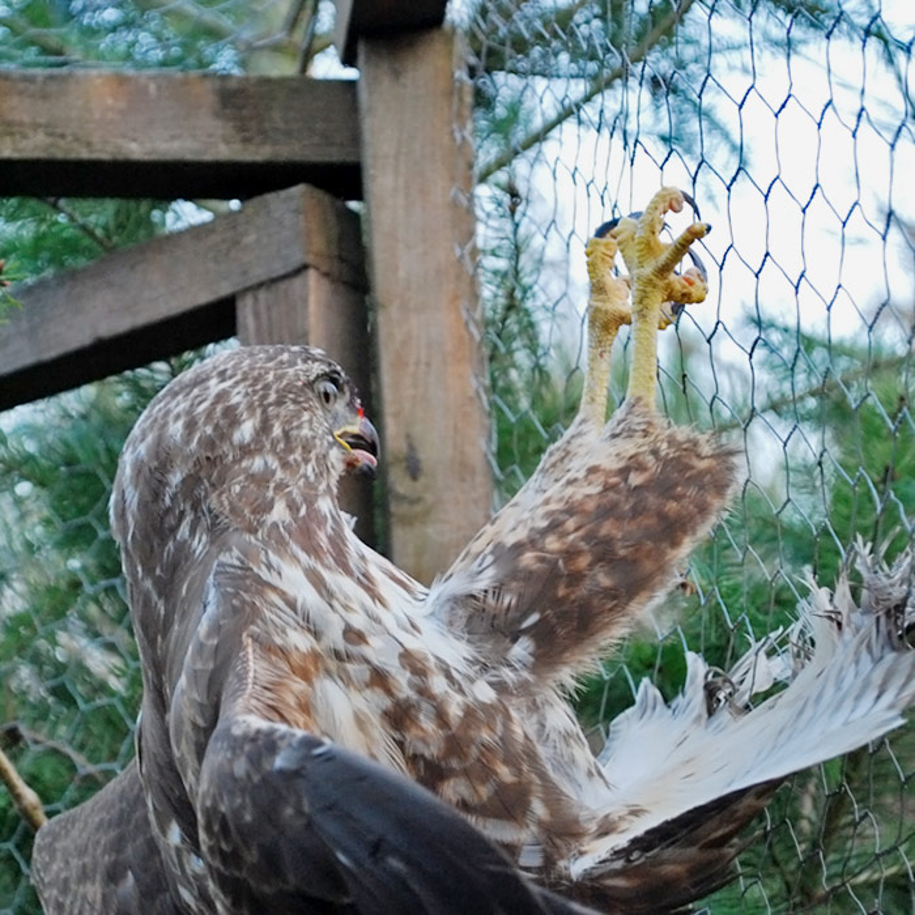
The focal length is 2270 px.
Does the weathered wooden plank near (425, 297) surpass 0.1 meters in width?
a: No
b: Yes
a
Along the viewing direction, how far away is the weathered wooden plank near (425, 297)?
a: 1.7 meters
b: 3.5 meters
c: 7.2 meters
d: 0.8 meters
a
